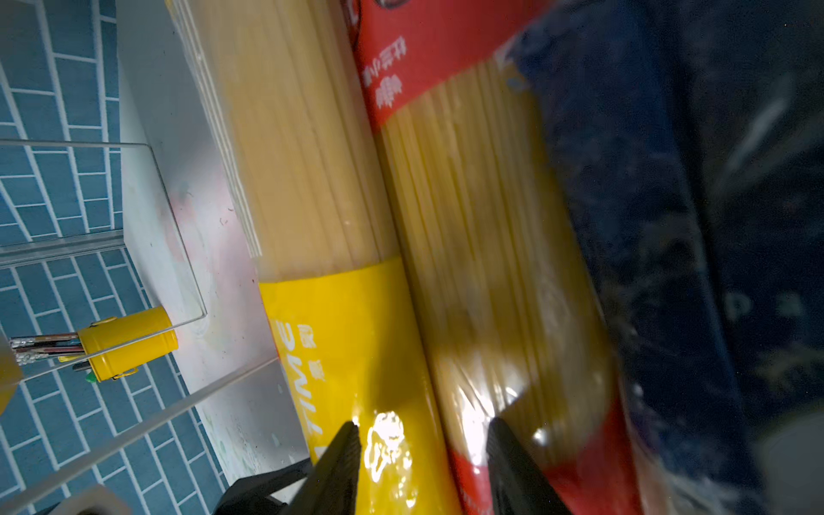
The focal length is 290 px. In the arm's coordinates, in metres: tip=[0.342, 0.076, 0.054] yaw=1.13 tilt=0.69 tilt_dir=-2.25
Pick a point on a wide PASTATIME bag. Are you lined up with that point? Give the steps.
Wide PASTATIME bag: at (267, 52)
Going straight down, the gripper lands at: (418, 427)
Error right in the picture: about -0.050 m
Error up in the picture: about 0.107 m
Picture right, in the arm's axes = (cos(yaw), sin(yaw)) = (cos(1.13), sin(1.13)) = (0.427, 0.904)
Picture up, in the arm's axes = (-sin(yaw), cos(yaw)) = (-0.904, 0.427)
Move = error right * picture right + error up * picture up = -0.050 * (0.427, 0.904) + 0.107 * (-0.904, 0.427) = (-0.118, 0.000) m
New position = tip + move = (0.342, 0.076) + (-0.118, 0.000) = (0.224, 0.076) m
Distance to move = sqrt((-0.118)^2 + 0.000^2) = 0.118 m
Lined up (within 0.02 m)? 0.118 >= 0.02, so no
